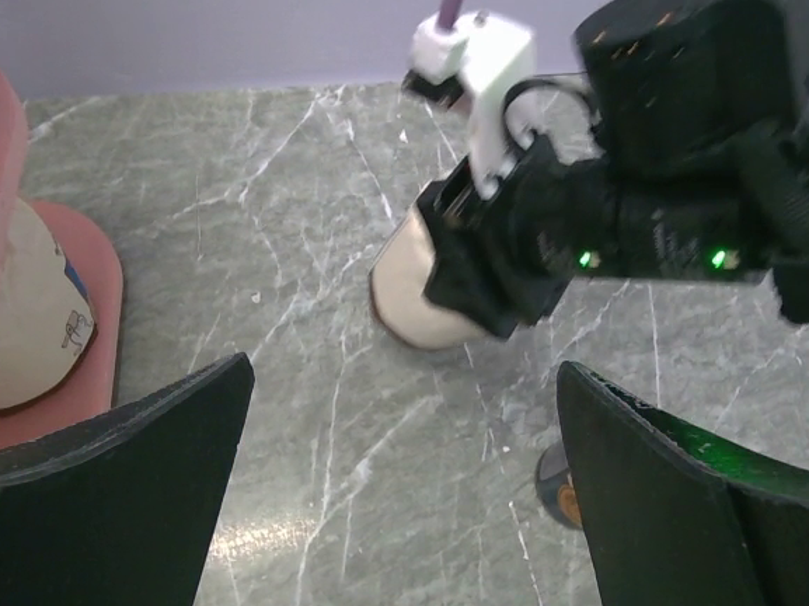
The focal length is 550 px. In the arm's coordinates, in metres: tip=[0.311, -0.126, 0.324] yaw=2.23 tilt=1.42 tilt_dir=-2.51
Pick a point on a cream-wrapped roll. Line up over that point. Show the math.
Cream-wrapped roll: pixel (39, 330)
Where the gripper would land: (349, 536)
Offset right in the image: about -0.215 m
Offset up in the image: about 0.103 m
Image right, in the arm's axes = (cos(yaw), sin(yaw)) = (cos(2.23), sin(2.23)) = (-0.612, 0.790)
Image up, in the arm's axes = (-sin(yaw), cos(yaw)) = (-0.790, -0.612)
Move = offset right * image right + offset up * image up = -0.215 * (-0.612, 0.790) + 0.103 * (-0.790, -0.612) = (0.050, -0.233) m
Target = tip + move = (0.311, -0.126) + (0.050, -0.233) = (0.361, -0.359) m
Distance to move = sqrt(0.050^2 + (-0.233)^2) = 0.238 m
Already lined up (within 0.02 m)? 0.238 >= 0.02, so no
